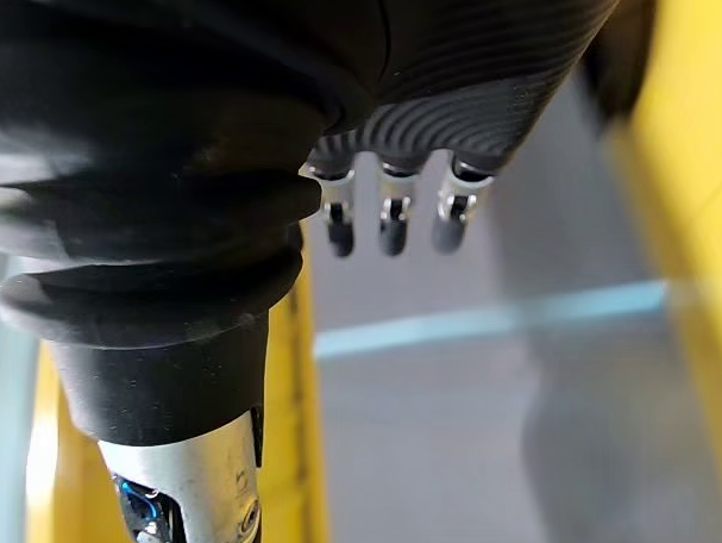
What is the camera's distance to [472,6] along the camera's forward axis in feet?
0.238

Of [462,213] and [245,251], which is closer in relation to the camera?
[245,251]

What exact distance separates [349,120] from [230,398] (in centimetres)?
6.5

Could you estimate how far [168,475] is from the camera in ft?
0.248

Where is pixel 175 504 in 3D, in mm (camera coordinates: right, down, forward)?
(-42, 53, 77)

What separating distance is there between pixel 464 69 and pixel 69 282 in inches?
3.41

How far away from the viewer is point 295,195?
72 millimetres

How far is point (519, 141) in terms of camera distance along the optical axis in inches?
4.45

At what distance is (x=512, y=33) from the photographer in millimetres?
75

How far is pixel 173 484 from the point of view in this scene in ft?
0.250

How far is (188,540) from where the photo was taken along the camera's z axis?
0.079 meters

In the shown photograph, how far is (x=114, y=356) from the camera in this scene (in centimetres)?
6.6

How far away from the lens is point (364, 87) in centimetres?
7.0

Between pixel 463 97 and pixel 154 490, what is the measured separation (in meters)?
0.114

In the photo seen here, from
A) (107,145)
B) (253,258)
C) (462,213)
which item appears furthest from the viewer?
(462,213)

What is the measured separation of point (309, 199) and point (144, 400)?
5.4 centimetres

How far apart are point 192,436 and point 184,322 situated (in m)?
0.032

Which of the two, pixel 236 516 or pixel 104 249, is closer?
pixel 104 249

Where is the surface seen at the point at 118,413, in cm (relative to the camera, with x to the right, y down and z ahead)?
(-5.0, 2.9, 7.1)

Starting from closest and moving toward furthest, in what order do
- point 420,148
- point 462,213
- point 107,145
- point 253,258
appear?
point 107,145 → point 253,258 → point 420,148 → point 462,213

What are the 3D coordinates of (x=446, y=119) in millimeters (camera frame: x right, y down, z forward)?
(22, -39, 97)

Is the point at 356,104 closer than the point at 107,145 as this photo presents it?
No

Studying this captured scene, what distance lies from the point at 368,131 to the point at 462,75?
0.027 meters
